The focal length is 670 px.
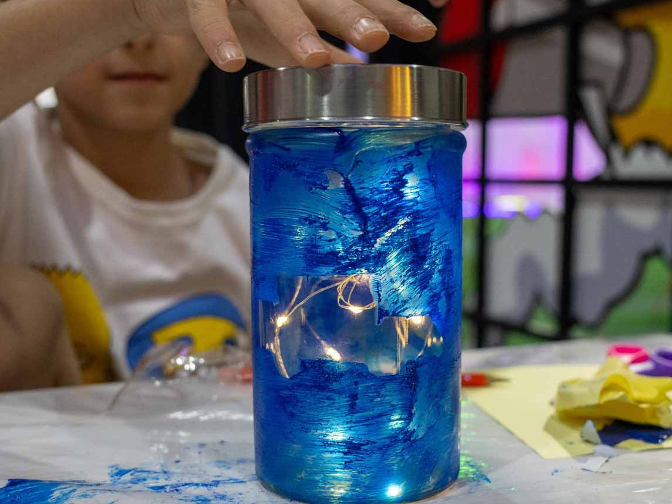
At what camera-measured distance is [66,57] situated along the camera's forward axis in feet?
1.93

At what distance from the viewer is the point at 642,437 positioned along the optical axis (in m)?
0.59

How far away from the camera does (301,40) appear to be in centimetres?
41

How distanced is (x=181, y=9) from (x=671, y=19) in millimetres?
1215

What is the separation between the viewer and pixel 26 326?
2.41 feet

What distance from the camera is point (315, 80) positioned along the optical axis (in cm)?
39

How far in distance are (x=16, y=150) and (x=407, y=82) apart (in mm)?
767

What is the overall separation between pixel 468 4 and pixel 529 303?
91cm

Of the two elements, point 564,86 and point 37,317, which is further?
point 564,86

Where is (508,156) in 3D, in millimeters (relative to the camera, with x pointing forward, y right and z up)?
(1940, 477, 270)

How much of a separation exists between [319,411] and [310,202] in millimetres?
127

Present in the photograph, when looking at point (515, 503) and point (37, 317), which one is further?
point (37, 317)

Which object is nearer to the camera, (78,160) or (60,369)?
(60,369)

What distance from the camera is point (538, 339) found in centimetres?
188

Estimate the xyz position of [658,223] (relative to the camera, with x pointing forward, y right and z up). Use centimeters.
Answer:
(147, 66, 6)

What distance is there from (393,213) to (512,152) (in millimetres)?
1600

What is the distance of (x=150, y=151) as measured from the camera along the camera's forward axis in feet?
3.53

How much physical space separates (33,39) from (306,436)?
0.43 meters

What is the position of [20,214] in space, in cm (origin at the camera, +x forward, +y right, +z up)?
(95, -47, 6)

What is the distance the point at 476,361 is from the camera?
2.76 ft

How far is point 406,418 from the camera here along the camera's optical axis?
42 cm

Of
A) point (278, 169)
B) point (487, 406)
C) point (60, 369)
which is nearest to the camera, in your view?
point (278, 169)

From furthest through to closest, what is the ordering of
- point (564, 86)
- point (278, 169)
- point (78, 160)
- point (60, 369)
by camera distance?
point (564, 86), point (78, 160), point (60, 369), point (278, 169)
